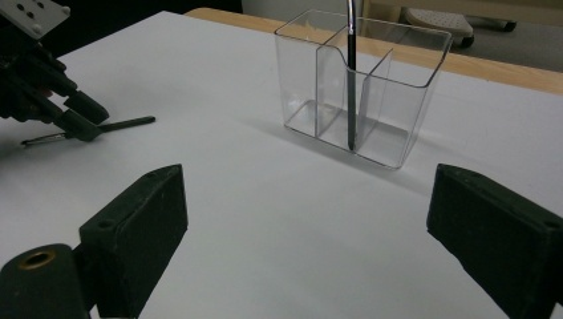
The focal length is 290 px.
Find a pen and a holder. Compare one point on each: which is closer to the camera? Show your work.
Pen: pixel (148, 120), depth ≈ 33.2 cm
Holder: pixel (401, 51), depth ≈ 24.2 cm
Comparison: 24.2 < 33.2
Closer: holder
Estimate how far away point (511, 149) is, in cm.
26.2
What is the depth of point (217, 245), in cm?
21.9
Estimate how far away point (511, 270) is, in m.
0.070
